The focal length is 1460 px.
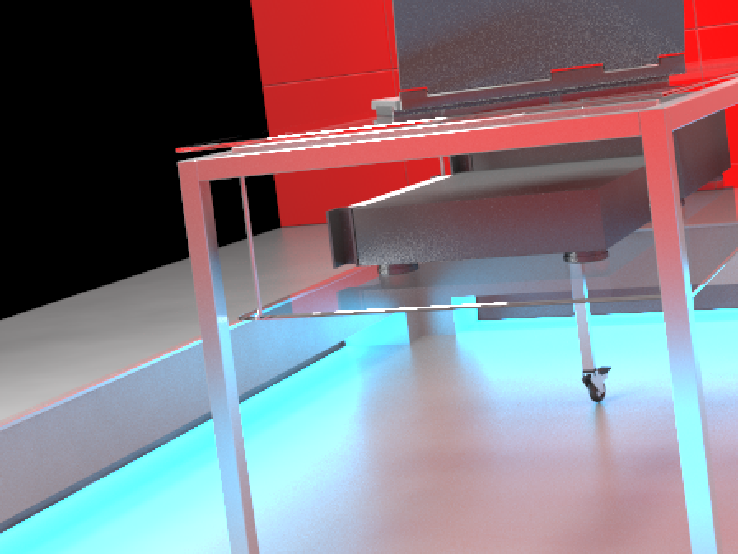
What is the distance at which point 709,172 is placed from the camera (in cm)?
245

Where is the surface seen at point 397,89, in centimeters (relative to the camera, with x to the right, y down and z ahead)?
(10, -63, 489)

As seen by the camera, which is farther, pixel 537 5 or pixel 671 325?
pixel 537 5

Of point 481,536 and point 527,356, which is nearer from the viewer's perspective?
point 481,536

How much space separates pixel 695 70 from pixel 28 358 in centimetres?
158

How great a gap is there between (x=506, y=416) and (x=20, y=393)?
3.38ft

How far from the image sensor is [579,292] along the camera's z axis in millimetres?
1617

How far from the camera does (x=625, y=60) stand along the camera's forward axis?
1.72 m

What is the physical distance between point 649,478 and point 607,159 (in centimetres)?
64

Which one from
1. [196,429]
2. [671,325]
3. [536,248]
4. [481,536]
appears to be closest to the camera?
[671,325]

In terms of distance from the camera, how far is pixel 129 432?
2747 mm

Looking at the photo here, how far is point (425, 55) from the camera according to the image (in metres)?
1.68

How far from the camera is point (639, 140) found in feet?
7.42

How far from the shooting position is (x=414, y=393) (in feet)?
11.3

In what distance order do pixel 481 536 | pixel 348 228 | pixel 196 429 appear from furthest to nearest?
pixel 196 429 > pixel 481 536 > pixel 348 228

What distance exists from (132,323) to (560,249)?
1.71 meters

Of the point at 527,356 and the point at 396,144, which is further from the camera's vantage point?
the point at 527,356

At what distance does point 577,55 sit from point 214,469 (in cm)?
152

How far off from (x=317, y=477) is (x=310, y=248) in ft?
5.42

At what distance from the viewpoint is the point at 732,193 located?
93.6 inches

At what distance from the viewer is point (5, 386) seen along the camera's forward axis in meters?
2.75

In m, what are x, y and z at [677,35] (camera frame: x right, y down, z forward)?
(0.36, -0.28, 1.72)

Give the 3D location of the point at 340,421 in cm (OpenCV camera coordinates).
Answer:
(-7, 31, 325)
